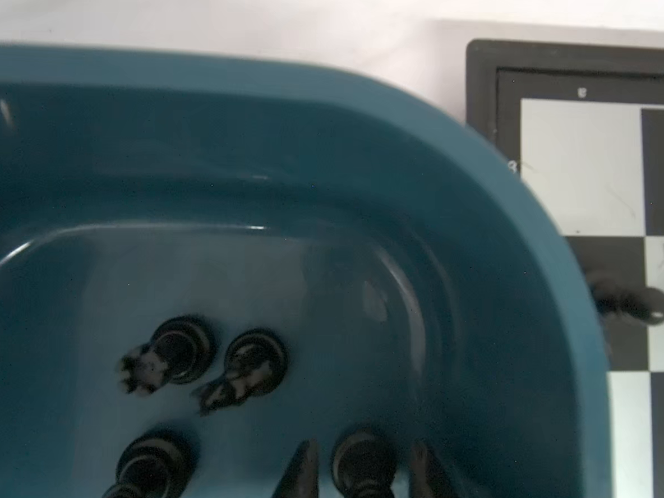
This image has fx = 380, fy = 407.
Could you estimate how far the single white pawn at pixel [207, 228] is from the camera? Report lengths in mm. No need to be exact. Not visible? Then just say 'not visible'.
not visible
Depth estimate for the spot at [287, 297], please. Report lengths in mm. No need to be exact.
115
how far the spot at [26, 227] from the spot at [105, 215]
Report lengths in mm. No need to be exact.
21
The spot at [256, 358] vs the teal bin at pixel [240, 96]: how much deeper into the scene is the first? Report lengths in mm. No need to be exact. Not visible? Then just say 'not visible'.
46
